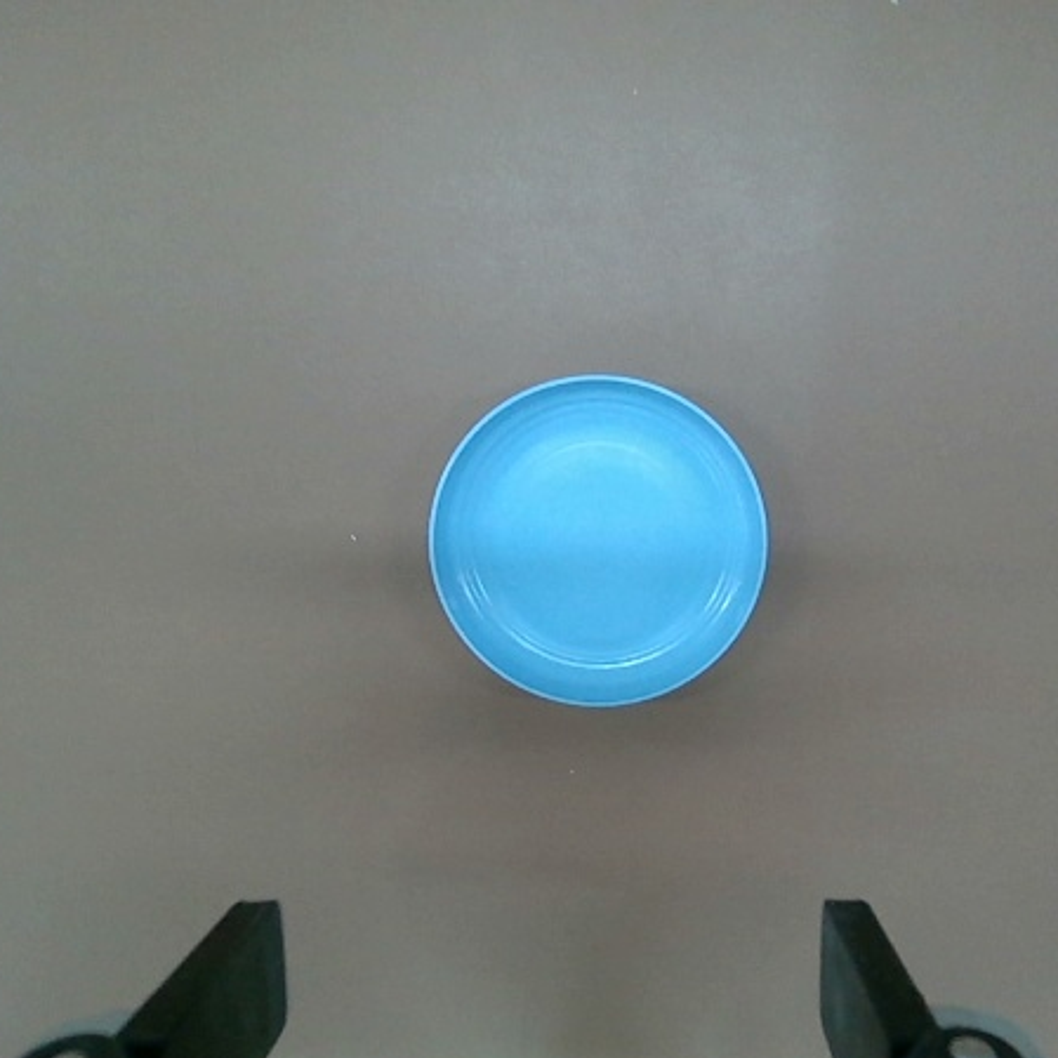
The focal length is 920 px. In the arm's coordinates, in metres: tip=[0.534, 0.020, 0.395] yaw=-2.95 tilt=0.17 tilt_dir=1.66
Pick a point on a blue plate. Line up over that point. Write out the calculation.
Blue plate: at (597, 531)
Going straight down, the gripper lands at: (605, 510)
Gap right in the picture ~ -0.004 m
Gap up in the picture ~ -0.012 m
Picture right, in the arm's axes = (cos(yaw), sin(yaw)) = (cos(-2.95), sin(-2.95)) = (-0.982, -0.190)
Picture up, in the arm's axes = (-sin(yaw), cos(yaw)) = (0.190, -0.982)
Move = gap right * picture right + gap up * picture up = -0.004 * (-0.982, -0.190) + (-0.012) * (0.190, -0.982) = (0.002, 0.013) m
Target = tip + move = (0.534, 0.020) + (0.002, 0.013) = (0.536, 0.033) m
Distance to move = sqrt(0.002**2 + 0.013**2) = 0.013 m
Lined up already (within 0.02 m)? 0.013 < 0.02, so yes
